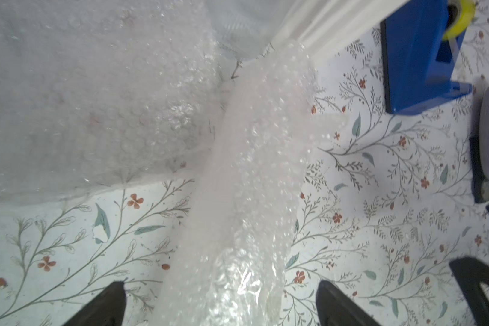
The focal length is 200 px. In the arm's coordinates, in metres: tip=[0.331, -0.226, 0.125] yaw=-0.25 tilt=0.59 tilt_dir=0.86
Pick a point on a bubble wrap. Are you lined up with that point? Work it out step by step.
Bubble wrap: at (85, 84)
Spot straight below the gripper: (196, 236)
Gap right in the picture ≈ -0.102 m
Gap up in the picture ≈ 0.136 m
Picture right, in the arm's axes = (cos(yaw), sin(yaw)) = (cos(-0.25), sin(-0.25)) = (0.969, -0.247)
Picture up, in the arm's axes = (-sin(yaw), cos(yaw)) = (0.247, 0.969)
Move = gap right · picture right + gap up · picture up = -0.102 · (0.969, -0.247) + 0.136 · (0.247, 0.969) = (-0.065, 0.157) m
Goal = tip + move = (0.331, -0.226) + (-0.065, 0.157) = (0.266, -0.069) m
Distance to move = √((-0.065)² + 0.157²) = 0.170 m
Lined up (within 0.02 m)? 0.170 ≥ 0.02, so no
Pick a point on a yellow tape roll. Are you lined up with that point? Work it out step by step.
Yellow tape roll: at (463, 11)
Spot straight below the gripper: (196, 236)
Gap right in the picture ≈ 0.288 m
Gap up in the picture ≈ 0.231 m
Picture right, in the arm's axes = (cos(yaw), sin(yaw)) = (cos(-0.25), sin(-0.25)) = (0.969, -0.247)
Picture up, in the arm's axes = (-sin(yaw), cos(yaw)) = (0.247, 0.969)
Move = gap right · picture right + gap up · picture up = 0.288 · (0.969, -0.247) + 0.231 · (0.247, 0.969) = (0.336, 0.153) m
Goal = tip + move = (0.331, -0.226) + (0.336, 0.153) = (0.667, -0.073) m
Distance to move = √(0.336² + 0.153²) = 0.369 m
Lined up (within 0.02 m)? 0.369 ≥ 0.02, so no
